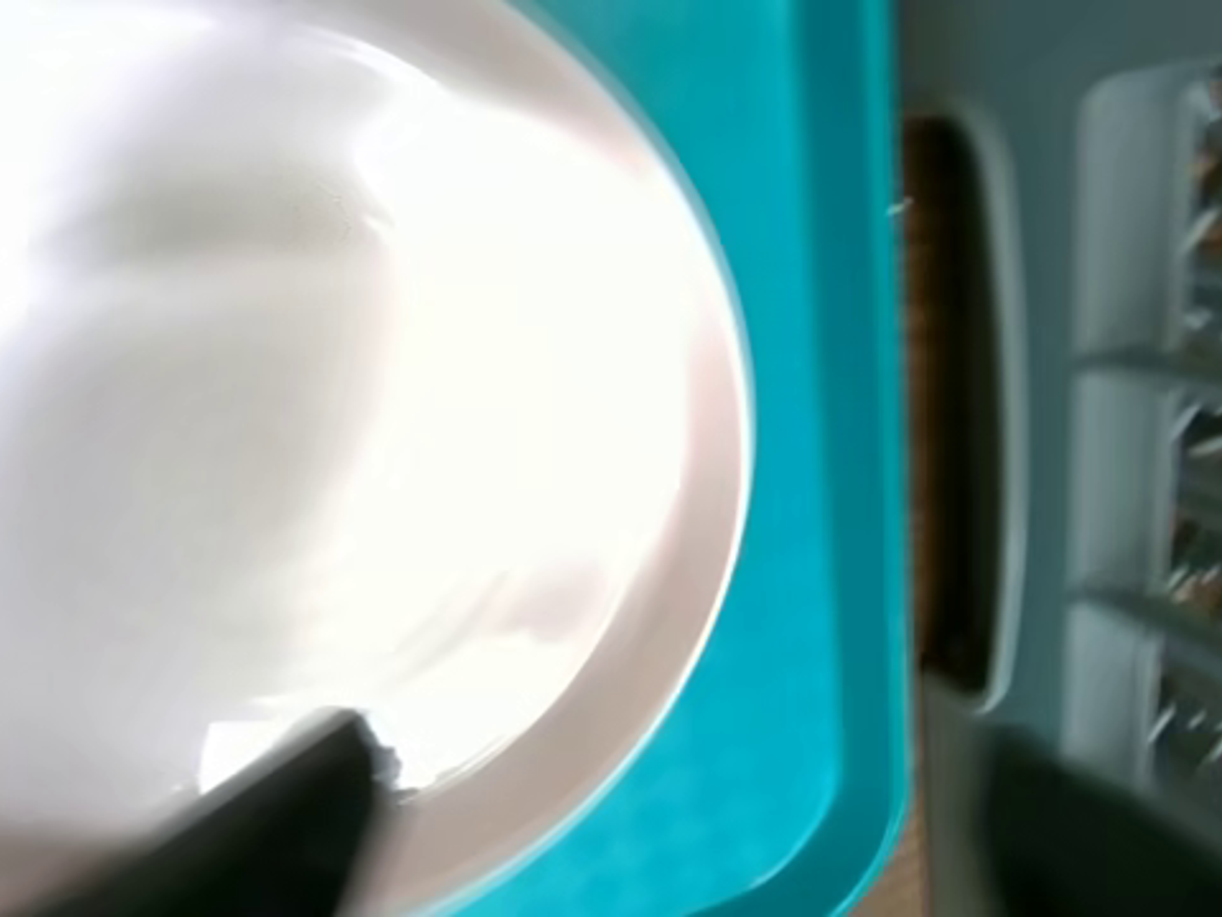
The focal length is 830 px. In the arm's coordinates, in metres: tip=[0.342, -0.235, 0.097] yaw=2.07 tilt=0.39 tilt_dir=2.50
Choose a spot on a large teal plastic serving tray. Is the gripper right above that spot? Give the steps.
Large teal plastic serving tray: at (744, 824)
Going straight down, the gripper lands at: (524, 493)
Offset right in the image ≈ 0.058 m
Offset up in the image ≈ -0.107 m
Image right, in the arm's axes = (cos(yaw), sin(yaw)) = (cos(2.07), sin(2.07)) = (-0.479, 0.878)
Image up, in the arm's axes = (-sin(yaw), cos(yaw)) = (-0.878, -0.479)
Move = offset right · image right + offset up · image up = 0.058 · (-0.479, 0.878) + (-0.107) · (-0.878, -0.479) = (0.066, 0.102) m
Goal = tip + move = (0.342, -0.235) + (0.066, 0.102) = (0.408, -0.133) m
Distance to move = √(0.066² + 0.102²) = 0.121 m
Lined up (within 0.02 m)? 0.121 ≥ 0.02, so no
